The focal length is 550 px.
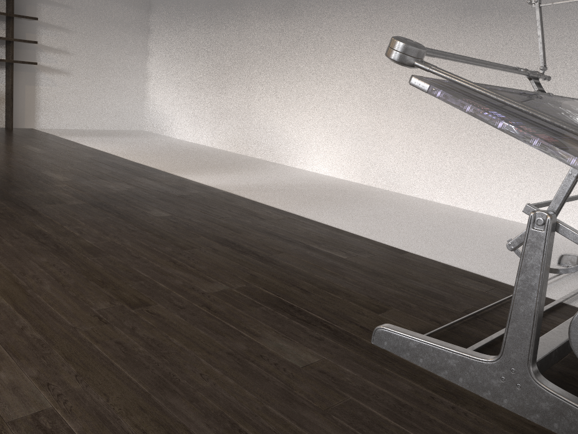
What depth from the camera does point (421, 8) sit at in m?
4.59

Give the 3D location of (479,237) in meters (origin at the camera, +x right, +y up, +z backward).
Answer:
(1.24, -0.14, -3.59)

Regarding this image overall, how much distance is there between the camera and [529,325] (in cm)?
153

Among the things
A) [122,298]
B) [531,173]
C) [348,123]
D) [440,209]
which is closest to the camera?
[122,298]

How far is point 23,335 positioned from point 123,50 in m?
6.54

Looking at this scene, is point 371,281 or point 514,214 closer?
point 371,281

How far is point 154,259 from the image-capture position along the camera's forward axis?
259 centimetres

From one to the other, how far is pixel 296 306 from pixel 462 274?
1036 millimetres

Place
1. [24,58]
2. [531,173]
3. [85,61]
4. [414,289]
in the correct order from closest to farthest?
[414,289]
[531,173]
[24,58]
[85,61]

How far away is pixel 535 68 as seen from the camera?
156 inches

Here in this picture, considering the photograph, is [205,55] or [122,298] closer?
[122,298]

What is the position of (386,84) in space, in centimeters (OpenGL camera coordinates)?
(89, 120, -492)

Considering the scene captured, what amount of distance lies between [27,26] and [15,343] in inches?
240

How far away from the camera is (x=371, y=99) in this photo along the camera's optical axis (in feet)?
16.6

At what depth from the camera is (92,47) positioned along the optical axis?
7264 millimetres

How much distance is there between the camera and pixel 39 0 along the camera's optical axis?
6680 millimetres

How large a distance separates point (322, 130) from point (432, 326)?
12.0 ft

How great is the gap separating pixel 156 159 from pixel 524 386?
4.54 m

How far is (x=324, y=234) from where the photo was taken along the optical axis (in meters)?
3.30

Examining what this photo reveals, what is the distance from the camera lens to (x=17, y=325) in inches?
72.1

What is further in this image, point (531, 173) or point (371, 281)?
point (531, 173)

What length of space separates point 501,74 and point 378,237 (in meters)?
1.82

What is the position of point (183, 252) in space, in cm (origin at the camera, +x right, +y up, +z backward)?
(-52, -17, -271)
